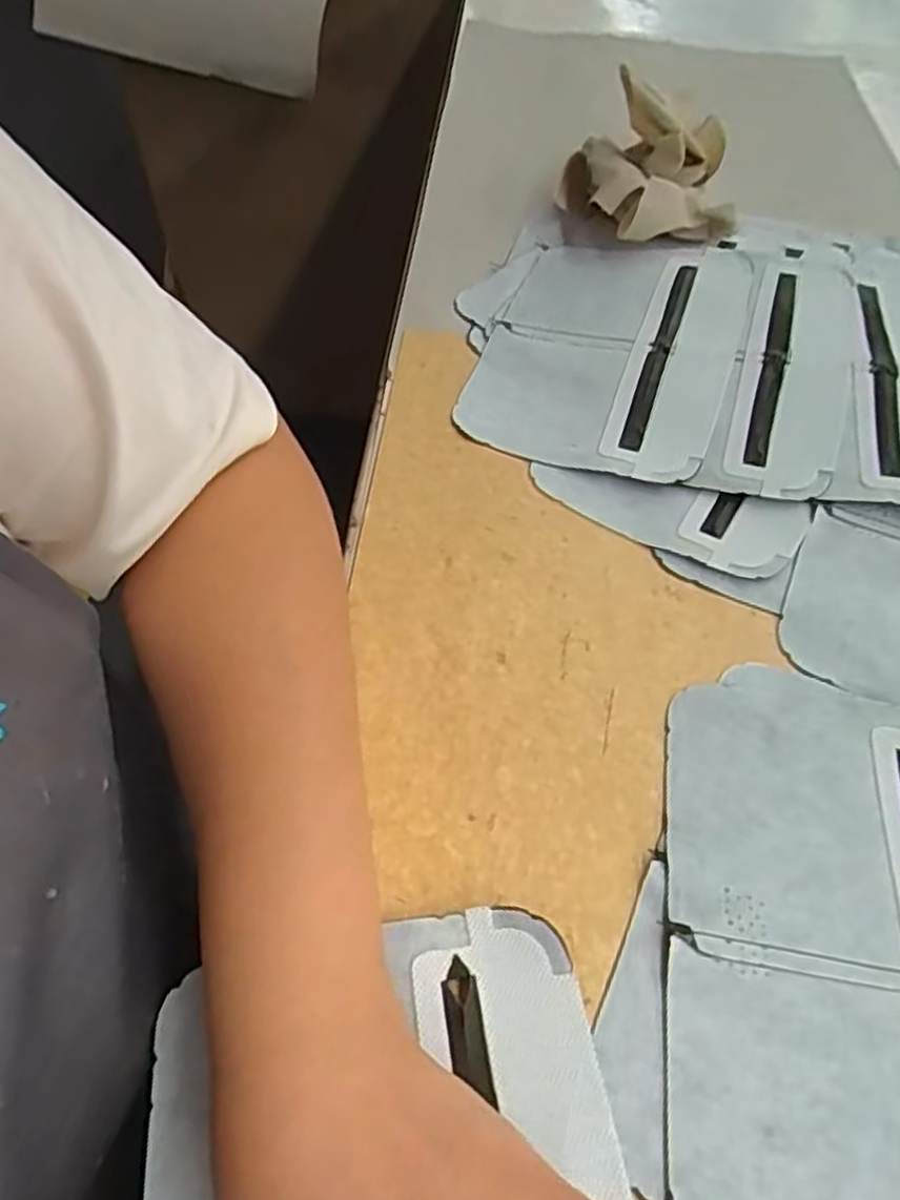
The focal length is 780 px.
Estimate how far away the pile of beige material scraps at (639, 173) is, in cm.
51.5
